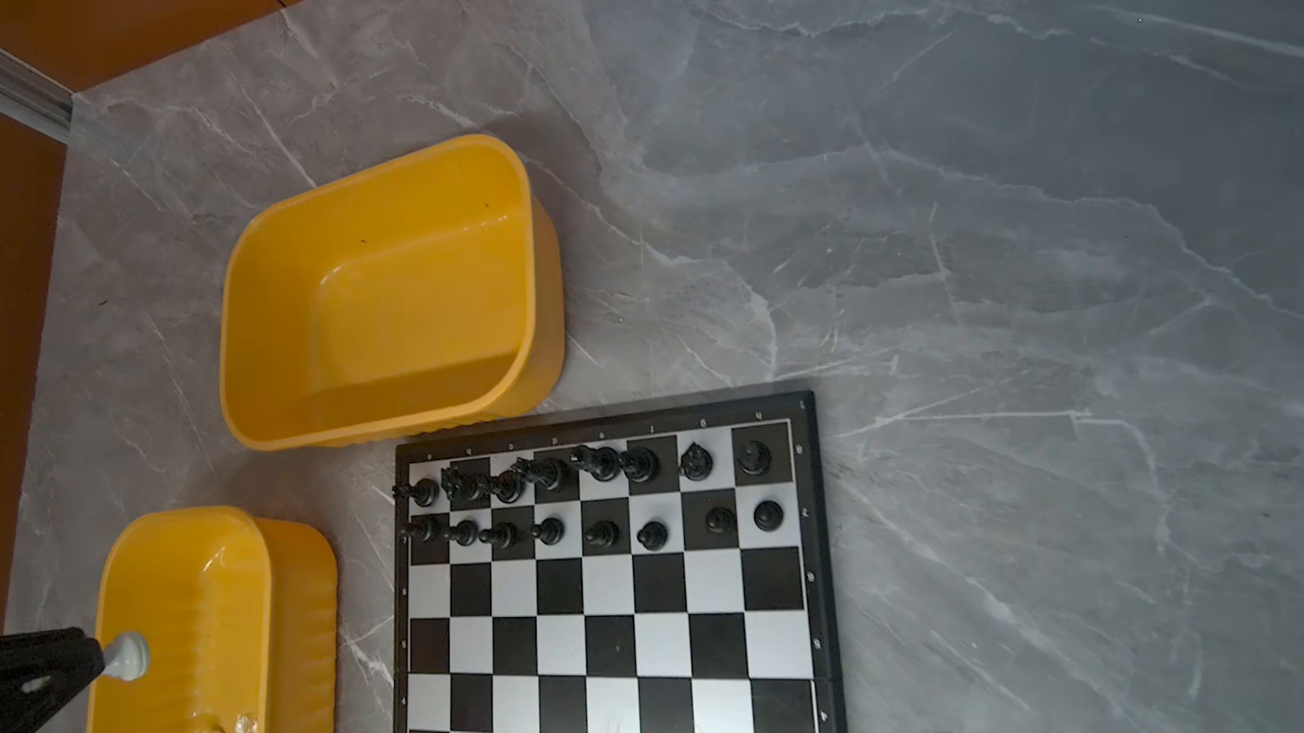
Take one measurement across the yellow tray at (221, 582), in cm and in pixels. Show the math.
Real size ≈ 16.9 cm
Opposite edges: (88, 710), (333, 731)
Apparent size = √((333 - 88)² + (731 - 710)²) = 246 px
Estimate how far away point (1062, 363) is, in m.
0.28
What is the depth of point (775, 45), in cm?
35.5
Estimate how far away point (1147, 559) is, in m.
0.26
